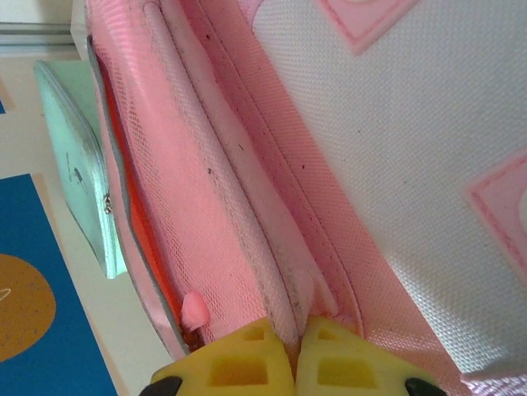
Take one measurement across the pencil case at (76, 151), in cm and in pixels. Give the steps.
Actual size ≈ 27.3 cm
Edges: (61, 61), (95, 256)
Apparent size = √((95 − 61)² + (256 − 61)²) = 198 px
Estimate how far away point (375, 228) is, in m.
0.101
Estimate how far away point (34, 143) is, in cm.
59.8
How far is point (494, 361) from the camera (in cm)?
8.6
